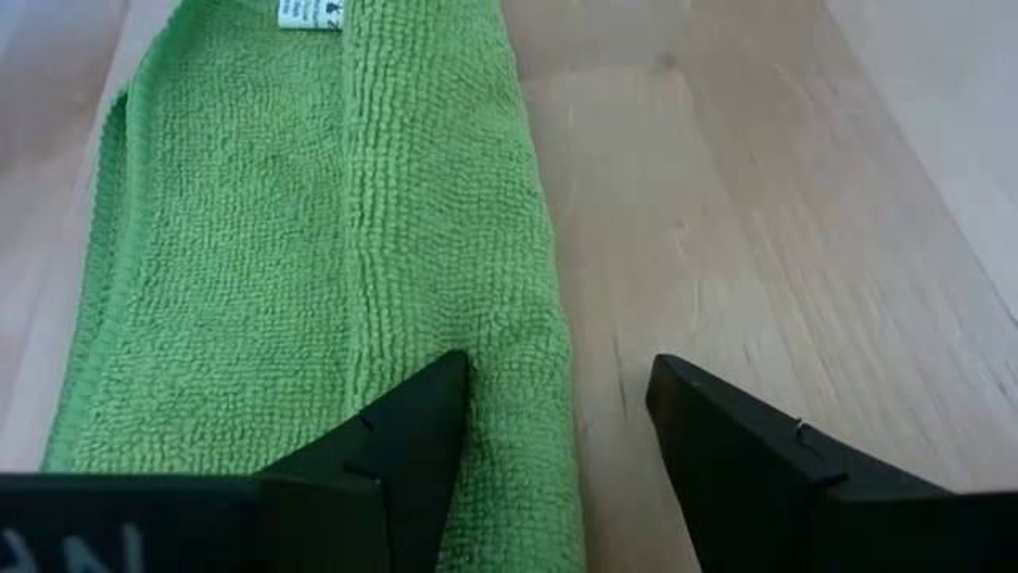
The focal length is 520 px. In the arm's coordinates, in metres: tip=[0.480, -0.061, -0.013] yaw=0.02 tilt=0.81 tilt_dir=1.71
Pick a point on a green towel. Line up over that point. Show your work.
Green towel: at (320, 249)
Going straight down, the gripper lands at: (561, 381)
Error right in the image: about -0.056 m
Error up in the image: about 0.033 m
Image right, in the arm's axes = (cos(yaw), sin(yaw)) = (cos(0.02), sin(0.02)) = (1.000, 0.020)
Image up, in the arm's axes = (-sin(yaw), cos(yaw)) = (-0.020, 1.000)
Move = error right * image right + error up * image up = -0.056 * (1.000, 0.020) + 0.033 * (-0.020, 1.000) = (-0.057, 0.032) m
New position = tip + move = (0.480, -0.061) + (-0.057, 0.032) = (0.423, -0.029) m
Length of the move = sqrt((-0.057)^2 + 0.032^2) = 0.065 m
Lined up already (within 0.02 m)? 0.065 >= 0.02, so no
